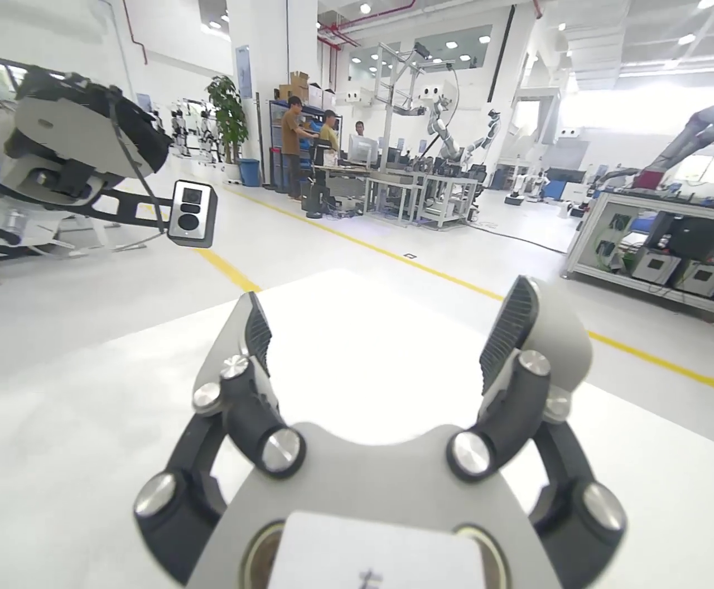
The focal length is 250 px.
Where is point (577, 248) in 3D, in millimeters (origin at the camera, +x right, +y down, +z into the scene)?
(2139, -290, 2671)

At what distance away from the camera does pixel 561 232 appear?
4462 millimetres

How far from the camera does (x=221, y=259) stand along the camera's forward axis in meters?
2.20

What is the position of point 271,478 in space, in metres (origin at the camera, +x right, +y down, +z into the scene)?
(-0.023, 0.043, 0.052)

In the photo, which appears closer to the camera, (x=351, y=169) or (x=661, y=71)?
(x=351, y=169)

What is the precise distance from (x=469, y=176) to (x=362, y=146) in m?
1.85

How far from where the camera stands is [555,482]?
62 millimetres

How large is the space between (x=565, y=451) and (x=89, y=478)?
1.270ft

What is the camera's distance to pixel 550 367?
74 millimetres

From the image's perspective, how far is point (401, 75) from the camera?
3.94 metres

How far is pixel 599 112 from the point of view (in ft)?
16.27

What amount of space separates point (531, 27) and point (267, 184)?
5836 millimetres

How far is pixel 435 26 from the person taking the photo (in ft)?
17.63

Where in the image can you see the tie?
(140, 169)

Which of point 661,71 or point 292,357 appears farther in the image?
point 661,71

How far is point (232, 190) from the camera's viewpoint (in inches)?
184.11

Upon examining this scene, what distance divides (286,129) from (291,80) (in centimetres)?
86.8

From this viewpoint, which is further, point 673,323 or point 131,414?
point 673,323

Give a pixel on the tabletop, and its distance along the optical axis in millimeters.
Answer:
(358, 357), 417 millimeters
